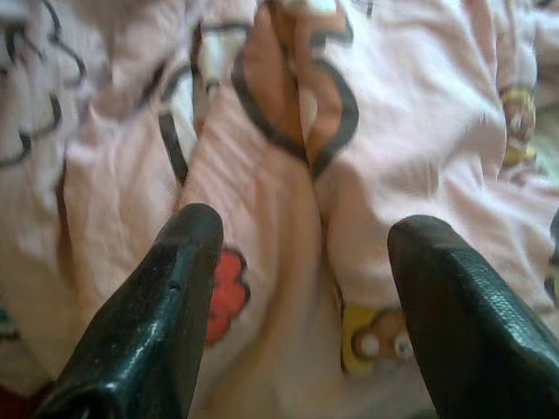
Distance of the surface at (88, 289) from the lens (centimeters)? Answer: Roughly 21.6 centimeters
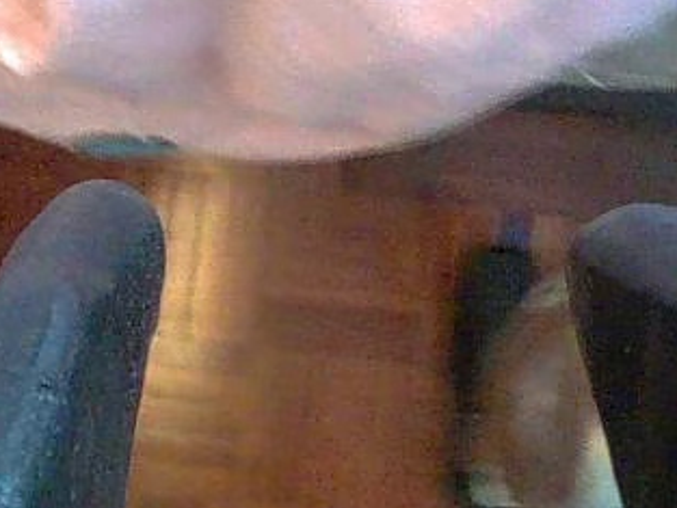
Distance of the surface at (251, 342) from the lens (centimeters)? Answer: Roughly 69.4 centimeters
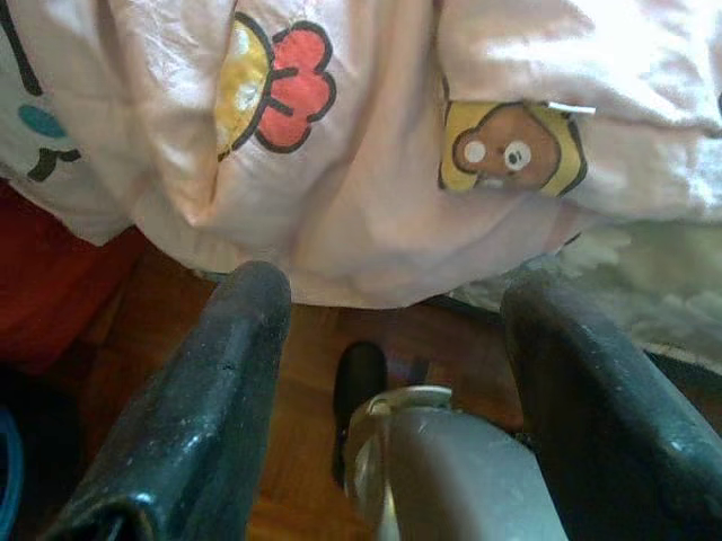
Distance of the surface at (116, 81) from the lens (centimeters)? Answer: Roughly 23.3 centimeters
